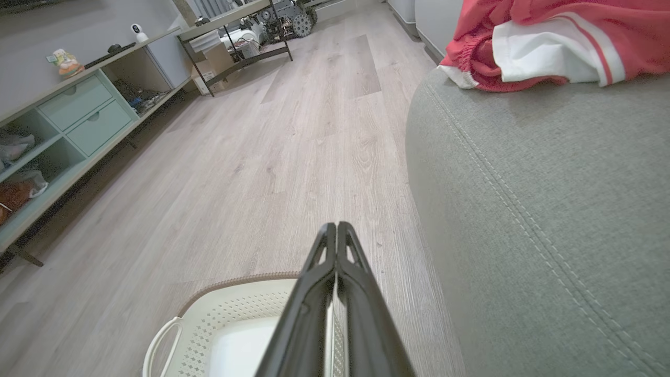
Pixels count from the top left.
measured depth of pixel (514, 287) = 19.5 centimetres
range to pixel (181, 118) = 197.3 centimetres
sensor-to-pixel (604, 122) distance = 21.2 centimetres
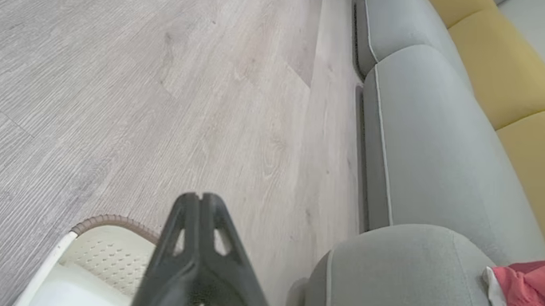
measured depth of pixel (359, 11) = 250.0 centimetres
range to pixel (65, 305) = 40.7 centimetres
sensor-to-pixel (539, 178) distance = 166.6 centimetres
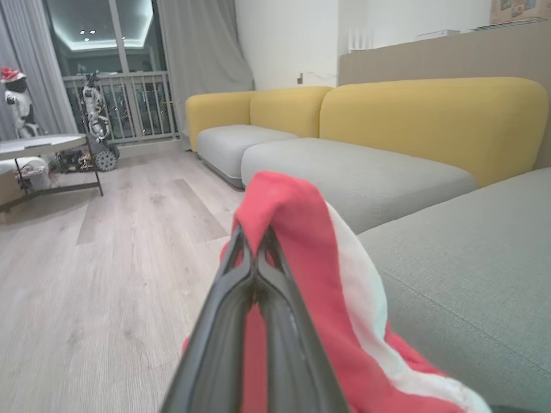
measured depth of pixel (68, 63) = 304.4 centimetres
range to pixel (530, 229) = 59.7 centimetres
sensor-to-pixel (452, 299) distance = 46.5 centimetres
